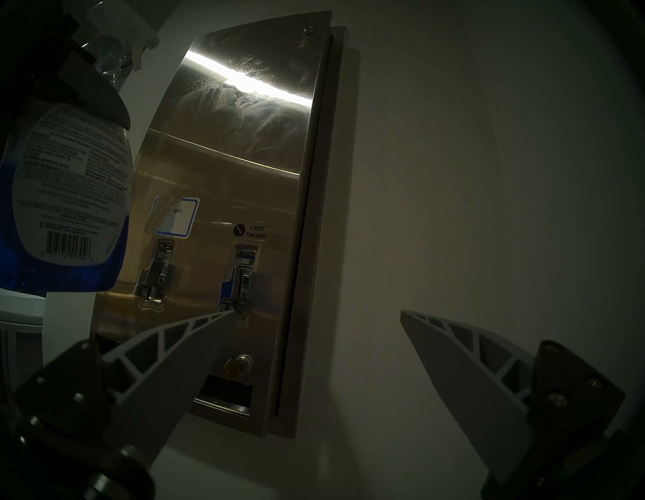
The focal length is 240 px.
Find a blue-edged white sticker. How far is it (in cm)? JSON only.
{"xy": [175, 224], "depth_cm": 32.0}
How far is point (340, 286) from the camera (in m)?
0.317
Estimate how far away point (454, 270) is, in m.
0.299
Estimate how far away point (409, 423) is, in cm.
26.0
